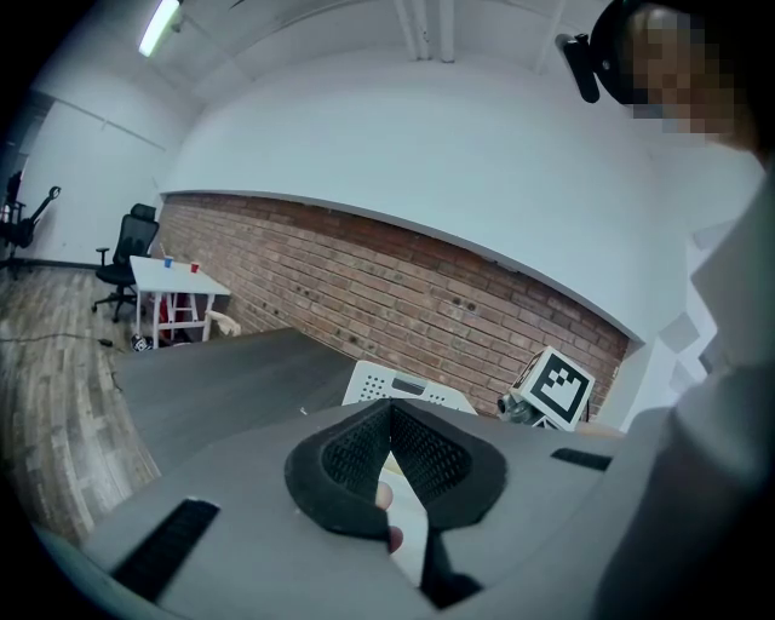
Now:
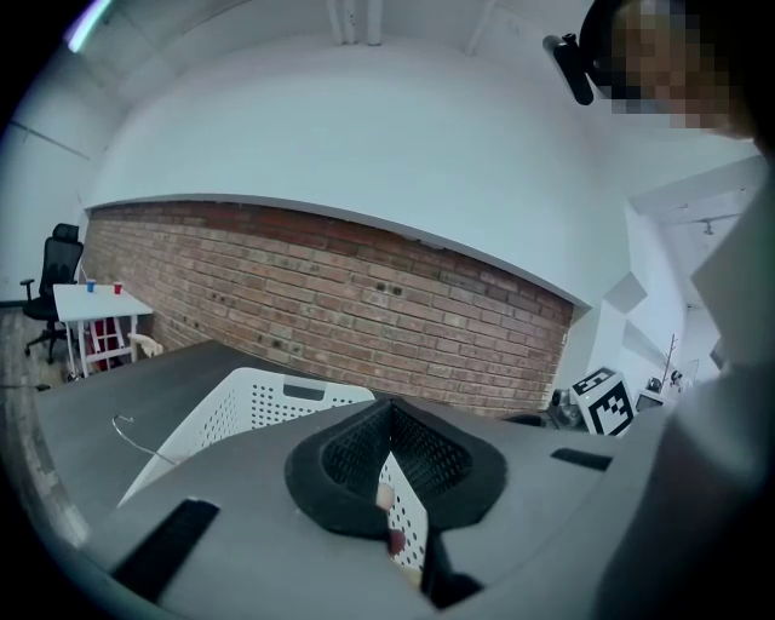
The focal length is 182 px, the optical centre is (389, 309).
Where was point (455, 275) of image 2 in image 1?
[526, 298]
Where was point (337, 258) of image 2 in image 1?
[420, 270]
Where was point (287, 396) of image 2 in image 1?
[394, 388]
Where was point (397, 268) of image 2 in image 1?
[474, 285]
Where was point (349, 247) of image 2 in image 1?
[432, 262]
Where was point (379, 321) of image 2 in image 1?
[451, 332]
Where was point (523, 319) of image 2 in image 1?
[582, 347]
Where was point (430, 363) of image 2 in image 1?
[491, 378]
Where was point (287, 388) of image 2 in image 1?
[396, 381]
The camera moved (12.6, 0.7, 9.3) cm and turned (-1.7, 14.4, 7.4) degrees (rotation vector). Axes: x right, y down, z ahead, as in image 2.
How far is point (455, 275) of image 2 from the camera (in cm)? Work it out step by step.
Same point in image 1: (526, 298)
Lens distortion: too large to triangulate
Depth by eye ≈ 77.5 cm
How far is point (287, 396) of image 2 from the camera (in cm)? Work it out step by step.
Same point in image 1: (394, 388)
Lens distortion: too large to triangulate
Depth by eye ≈ 30.0 cm
